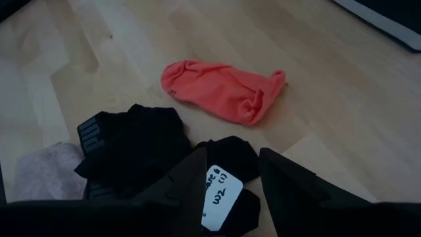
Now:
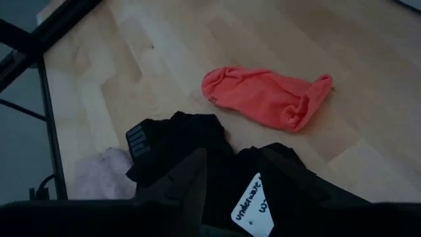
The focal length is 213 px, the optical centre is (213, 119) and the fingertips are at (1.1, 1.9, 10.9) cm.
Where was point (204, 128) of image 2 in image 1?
[162, 122]
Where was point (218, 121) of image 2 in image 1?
[177, 114]
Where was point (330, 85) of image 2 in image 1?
[283, 80]
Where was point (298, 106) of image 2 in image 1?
[254, 100]
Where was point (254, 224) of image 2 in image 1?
[208, 216]
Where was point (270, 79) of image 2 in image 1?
[229, 74]
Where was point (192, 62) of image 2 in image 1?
[152, 54]
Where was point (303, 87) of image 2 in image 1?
[259, 82]
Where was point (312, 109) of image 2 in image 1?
[266, 103]
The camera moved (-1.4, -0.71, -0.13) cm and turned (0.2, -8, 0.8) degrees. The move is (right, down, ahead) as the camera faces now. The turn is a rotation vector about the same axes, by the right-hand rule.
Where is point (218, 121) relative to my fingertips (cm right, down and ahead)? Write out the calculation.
Match in image 1: (177, 114)
Lens distortion: small
Without the rotation = (177, 114) rotated by (-0.2, 8, -0.8) degrees = (207, 115)
Parallax in x = 207 - 218 = -11 px
Pixels from centre = 207 - 213 = -6 px
Depth = (focal length * move right - pixels from centre * move ahead) / parallax = (213 * (-1.4) - (-6) * (-0.13)) / (-11) = (-298.2 - 0.78) / (-11) = -298.98 / (-11) = 27.2 cm
Right of the camera = (x - centre x) * depth / focal length = (218 - 213) * 27.2 / 213 = 0.6 cm
Down from the camera = (y - centre y) * depth / focal length = (121 - 119) * 27.2 / 213 = 0.3 cm
Offset = (right, down, depth) - fingertips = (0.6, 0.3, 27.2) - (1.1, 1.9, 10.9) = (-0.5, -1.6, 16.3) cm
Would closing now pinch that exact spot? no
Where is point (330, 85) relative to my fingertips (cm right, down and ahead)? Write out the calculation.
Match in image 1: (283, 80)
Lens distortion: small
Without the rotation = (283, 80) rotated by (-0.2, 8, -0.8) degrees = (317, 77)
Parallax in x = 317 - 330 = -13 px
Pixels from centre = 317 - 213 = 104 px
Depth = (focal length * move right - pixels from centre * move ahead) / parallax = (213 * (-1.4) - 104 * (-0.13)) / (-13) = (-298.2 - (-13.52)) / (-13) = -284.68 / (-13) = 21.9 cm
Right of the camera ~ 12.2 cm
Down from the camera ~ -3.6 cm
Offset = (right, down, depth) - fingertips = (12.2, -3.6, 21.9) - (1.1, 1.9, 10.9) = (11.1, -5.5, 11.0) cm
Would closing now pinch that exact spot? no
